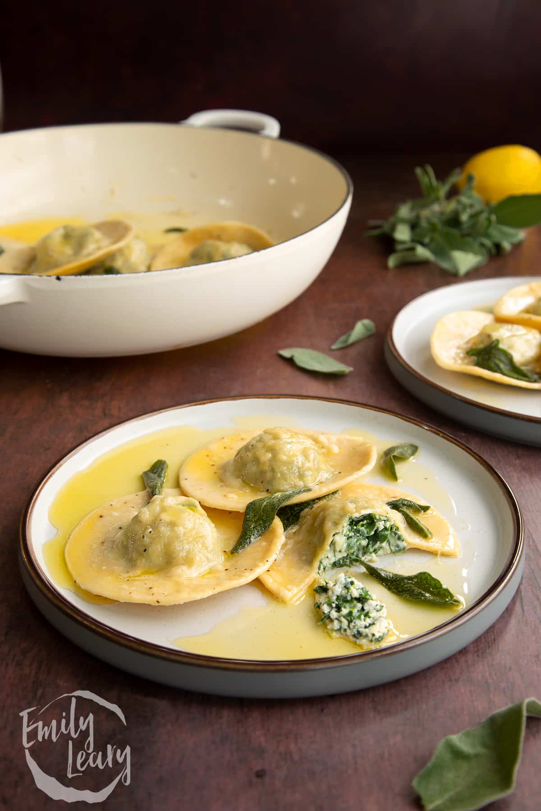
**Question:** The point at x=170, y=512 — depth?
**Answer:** I'd estimate 541 mm.

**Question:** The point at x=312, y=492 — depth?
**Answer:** I'd estimate 570 mm.

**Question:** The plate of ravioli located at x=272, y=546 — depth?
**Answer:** I'd estimate 537 mm.

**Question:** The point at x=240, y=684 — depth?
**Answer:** I'd estimate 475 mm.

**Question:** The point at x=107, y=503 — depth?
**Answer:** I'd estimate 576 mm.

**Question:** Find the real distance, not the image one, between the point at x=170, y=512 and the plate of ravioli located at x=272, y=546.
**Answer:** ~48 mm

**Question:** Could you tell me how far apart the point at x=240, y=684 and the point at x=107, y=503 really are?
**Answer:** 136 mm

